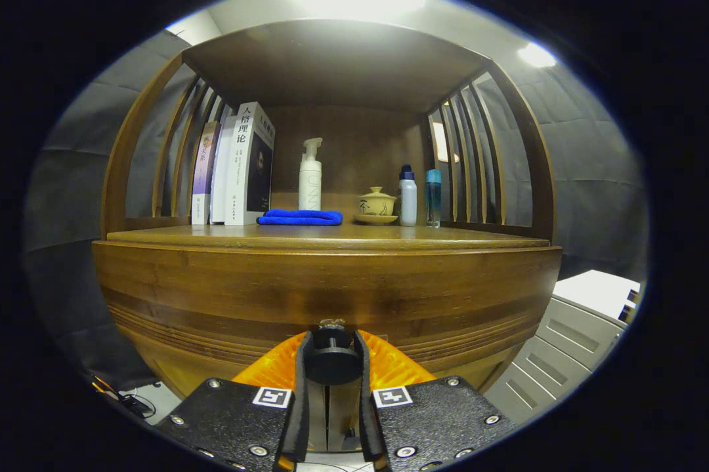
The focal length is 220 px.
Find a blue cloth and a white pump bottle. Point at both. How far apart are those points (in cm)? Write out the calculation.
Blue cloth: pixel (278, 217), depth: about 35.3 cm
White pump bottle: pixel (310, 166), depth: about 38.3 cm
Gap in the image plane: about 12.8 cm
Depth gap = 38.3 - 35.3 = 3.0 cm
Total distance = sqrt(gap in the image plane^2 + depth gap^2) = sqrt(12.8^2 + 3.0^2) = 13.1 cm
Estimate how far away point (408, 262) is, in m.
0.159
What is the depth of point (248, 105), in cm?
29.4
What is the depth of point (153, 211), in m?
0.242
